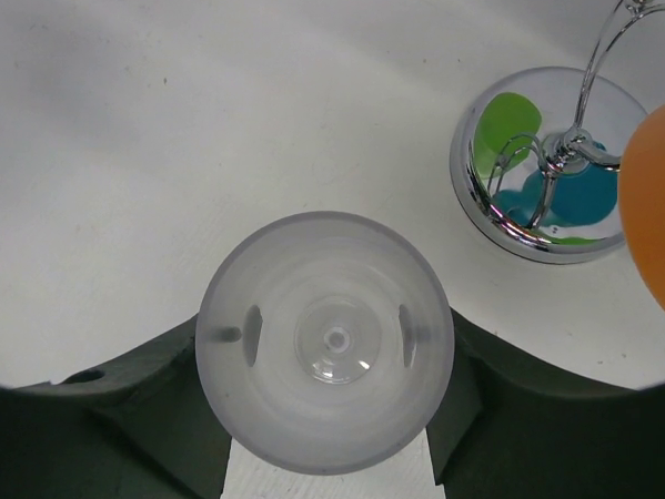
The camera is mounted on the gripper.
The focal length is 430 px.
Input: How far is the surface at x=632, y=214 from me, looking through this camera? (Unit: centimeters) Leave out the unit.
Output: 11.7
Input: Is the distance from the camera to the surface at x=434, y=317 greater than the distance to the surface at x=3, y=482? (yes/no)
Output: Yes
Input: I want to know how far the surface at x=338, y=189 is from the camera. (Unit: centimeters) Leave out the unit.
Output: 32.1
